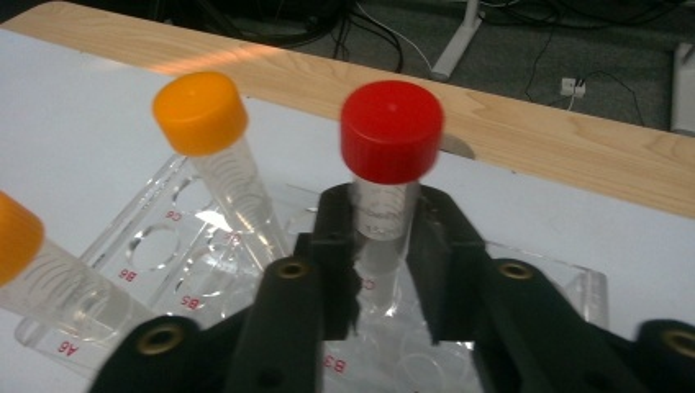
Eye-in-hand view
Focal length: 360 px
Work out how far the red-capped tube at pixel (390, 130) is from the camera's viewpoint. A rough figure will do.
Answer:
I'd estimate 2 inches.
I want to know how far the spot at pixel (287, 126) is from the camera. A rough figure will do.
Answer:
Estimated at 10 inches.
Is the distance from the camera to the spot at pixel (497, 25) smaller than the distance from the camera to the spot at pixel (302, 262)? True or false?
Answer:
false
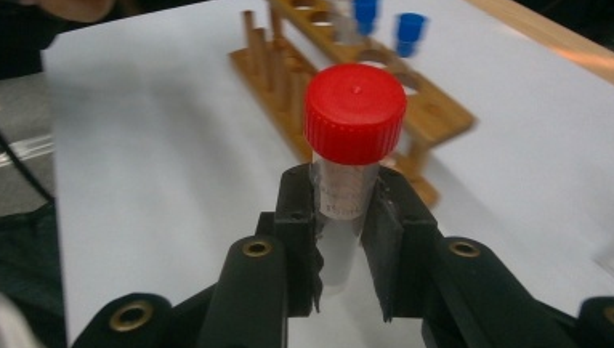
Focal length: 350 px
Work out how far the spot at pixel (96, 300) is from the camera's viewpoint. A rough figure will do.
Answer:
I'd estimate 8 inches.
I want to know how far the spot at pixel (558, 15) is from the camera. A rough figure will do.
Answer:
Estimated at 51 inches.
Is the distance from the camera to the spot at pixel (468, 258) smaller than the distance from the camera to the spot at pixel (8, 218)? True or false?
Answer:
true
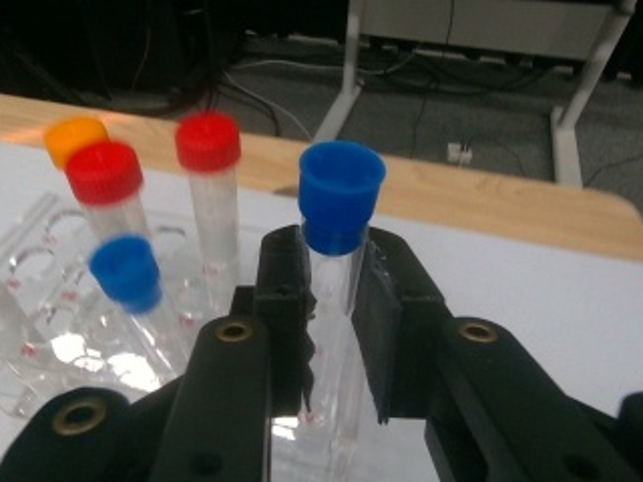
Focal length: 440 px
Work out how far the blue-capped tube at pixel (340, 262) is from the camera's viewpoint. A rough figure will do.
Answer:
I'd estimate 3 inches.
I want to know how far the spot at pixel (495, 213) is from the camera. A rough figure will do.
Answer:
Estimated at 13 inches.
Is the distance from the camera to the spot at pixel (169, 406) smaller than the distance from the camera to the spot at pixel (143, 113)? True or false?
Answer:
true
